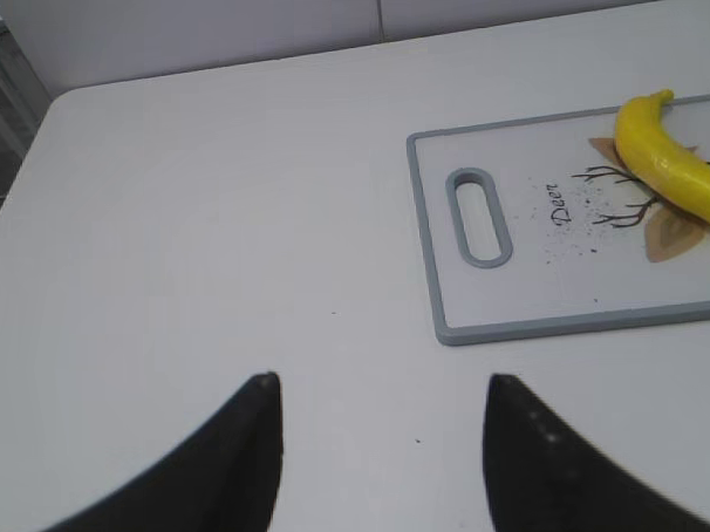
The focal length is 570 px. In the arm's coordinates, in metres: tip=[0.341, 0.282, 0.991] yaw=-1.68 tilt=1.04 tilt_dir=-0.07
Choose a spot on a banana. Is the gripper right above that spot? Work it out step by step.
Banana: at (703, 190)
Where the gripper would land: below the image
Gap right in the image: about 0.220 m
Gap up in the image: about 0.252 m
Image right, in the arm's axes = (cos(yaw), sin(yaw)) = (cos(-1.68), sin(-1.68)) = (-0.109, -0.994)
Image up, in the arm's axes = (-sin(yaw), cos(yaw)) = (0.994, -0.109)
Move = gap right * image right + gap up * image up = 0.220 * (-0.109, -0.994) + 0.252 * (0.994, -0.109) = (0.227, -0.246) m
Goal = tip + move = (0.341, 0.282) + (0.227, -0.246) = (0.568, 0.036) m
Length of the move = sqrt(0.227^2 + (-0.246)^2) = 0.335 m
Lined up (within 0.02 m)? 0.335 >= 0.02, so no
